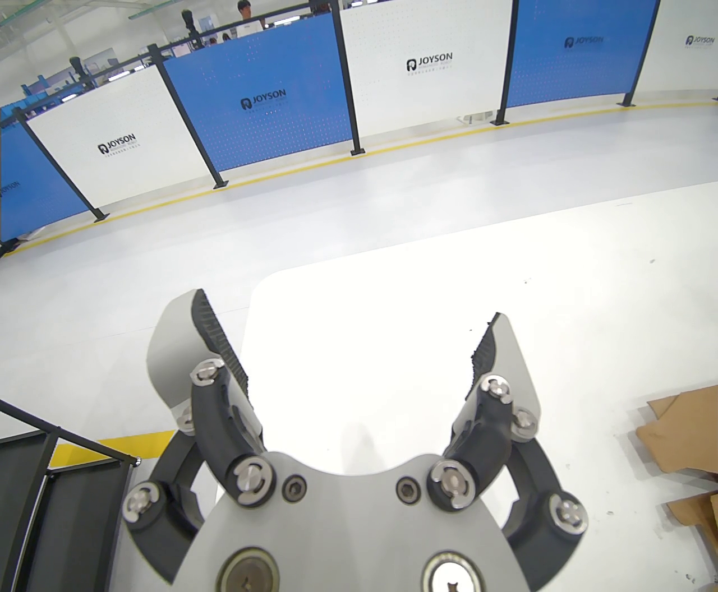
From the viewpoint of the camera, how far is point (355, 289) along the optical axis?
38.7 centimetres

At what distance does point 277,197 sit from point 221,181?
2.707 ft

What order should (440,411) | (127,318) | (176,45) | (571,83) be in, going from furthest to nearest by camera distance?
(571,83), (176,45), (127,318), (440,411)

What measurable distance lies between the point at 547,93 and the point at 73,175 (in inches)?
187.15

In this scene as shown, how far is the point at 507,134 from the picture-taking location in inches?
95.85

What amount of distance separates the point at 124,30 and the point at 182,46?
650 millimetres

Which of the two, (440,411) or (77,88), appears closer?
(440,411)

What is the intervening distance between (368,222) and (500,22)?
2248 mm

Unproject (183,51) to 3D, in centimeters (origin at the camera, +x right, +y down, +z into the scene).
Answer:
(-136.1, -206.1, 202.5)

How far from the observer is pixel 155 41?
2.110 meters

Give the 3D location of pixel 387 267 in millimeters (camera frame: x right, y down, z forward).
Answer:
(57, -54, 407)

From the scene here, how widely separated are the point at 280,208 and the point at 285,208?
41 mm

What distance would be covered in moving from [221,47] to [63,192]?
2.127m

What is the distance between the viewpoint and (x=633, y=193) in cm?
155.1

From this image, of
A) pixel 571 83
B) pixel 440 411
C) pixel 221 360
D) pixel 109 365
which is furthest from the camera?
pixel 571 83

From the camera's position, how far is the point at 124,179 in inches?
99.63

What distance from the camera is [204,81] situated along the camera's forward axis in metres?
2.134

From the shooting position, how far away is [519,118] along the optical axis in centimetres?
266.9

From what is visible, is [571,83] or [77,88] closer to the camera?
[77,88]

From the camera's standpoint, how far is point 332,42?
2.099 m

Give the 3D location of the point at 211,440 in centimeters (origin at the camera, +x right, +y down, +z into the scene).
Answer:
(-3.5, 3.5, 6.6)

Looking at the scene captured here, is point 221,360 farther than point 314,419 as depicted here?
No

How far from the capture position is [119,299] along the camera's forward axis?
169.0 centimetres
